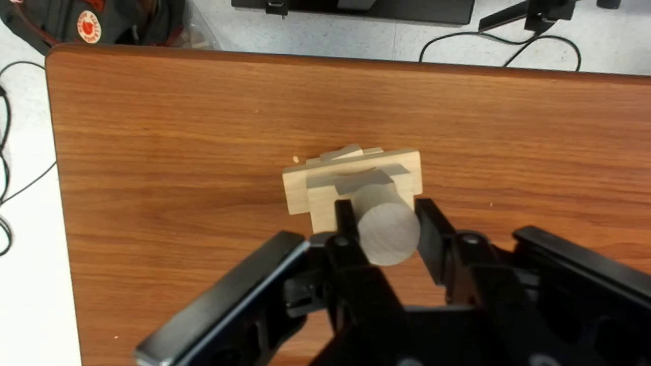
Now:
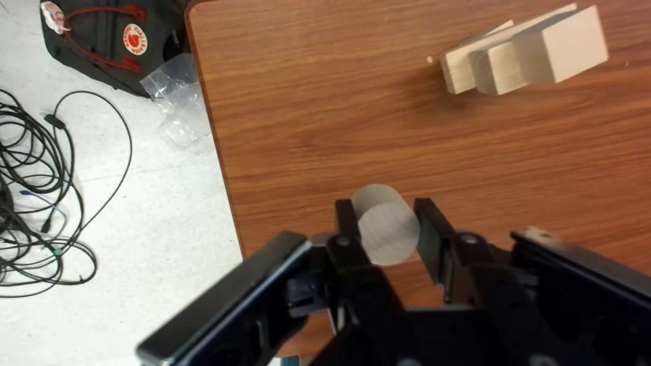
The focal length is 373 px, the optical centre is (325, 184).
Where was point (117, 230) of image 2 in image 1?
[41, 210]
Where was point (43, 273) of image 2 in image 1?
out of view
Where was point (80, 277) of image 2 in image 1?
out of view
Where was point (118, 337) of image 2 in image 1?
[21, 320]
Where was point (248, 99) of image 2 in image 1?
[99, 159]
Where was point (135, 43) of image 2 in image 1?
[88, 31]
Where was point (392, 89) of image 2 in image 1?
[253, 180]
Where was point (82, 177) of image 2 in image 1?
[14, 149]
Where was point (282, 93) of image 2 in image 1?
[137, 161]
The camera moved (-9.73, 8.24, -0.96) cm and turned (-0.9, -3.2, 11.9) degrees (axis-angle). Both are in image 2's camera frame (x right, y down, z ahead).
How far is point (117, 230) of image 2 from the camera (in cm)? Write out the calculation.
Same point in image 1: (41, 210)
Lens distortion: small
Without the rotation = (41, 210) rotated by (0.9, 3.2, -11.9) degrees = (83, 257)
Shift in x = 83 - 117 = -34 px
Pixels from centre = 83 - 325 = -242 px
Depth = (focal length * move right - pixels from centre * move ahead) / shift = (373 * (-9.73) - (-242) * (-0.96)) / (-34) = (-3629.29 - 232.32) / (-34) = -3861.61 / (-34) = 113.6 cm
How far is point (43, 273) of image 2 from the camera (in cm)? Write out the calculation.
Same point in image 1: out of view, so can't triangulate
Estimated depth ~ 117.8 cm
